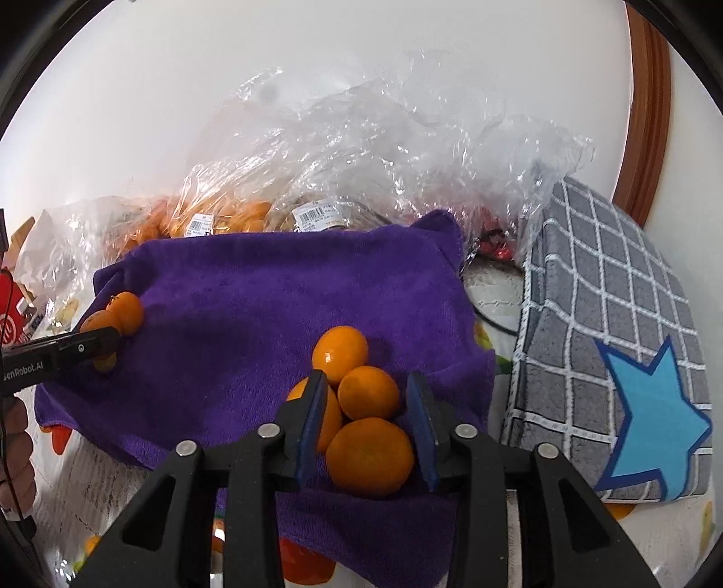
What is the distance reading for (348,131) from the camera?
0.265 meters

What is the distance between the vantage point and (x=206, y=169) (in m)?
0.303

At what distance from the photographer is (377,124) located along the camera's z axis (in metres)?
0.245

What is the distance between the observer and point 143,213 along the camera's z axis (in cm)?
30.1

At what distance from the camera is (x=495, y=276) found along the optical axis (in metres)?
0.251

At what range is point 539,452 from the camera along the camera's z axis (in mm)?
63

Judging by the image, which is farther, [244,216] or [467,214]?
[244,216]

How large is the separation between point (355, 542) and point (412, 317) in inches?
5.55

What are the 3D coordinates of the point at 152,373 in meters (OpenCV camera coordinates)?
(-0.168, 0.052, 0.165)

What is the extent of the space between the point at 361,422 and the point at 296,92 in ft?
1.235

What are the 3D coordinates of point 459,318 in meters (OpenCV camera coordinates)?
(0.059, 0.007, 0.171)

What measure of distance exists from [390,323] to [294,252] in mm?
115

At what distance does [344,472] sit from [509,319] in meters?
0.177

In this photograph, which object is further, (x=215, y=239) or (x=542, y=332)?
(x=215, y=239)

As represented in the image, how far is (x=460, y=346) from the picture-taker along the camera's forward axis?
0.494ft

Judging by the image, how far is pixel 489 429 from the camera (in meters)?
0.145

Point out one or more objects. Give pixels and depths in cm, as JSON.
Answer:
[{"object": "grey checked woven cloth", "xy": [600, 289], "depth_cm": 17.7}, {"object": "kumquats", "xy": [362, 407], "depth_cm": 13.1}]

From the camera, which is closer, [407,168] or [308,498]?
[308,498]
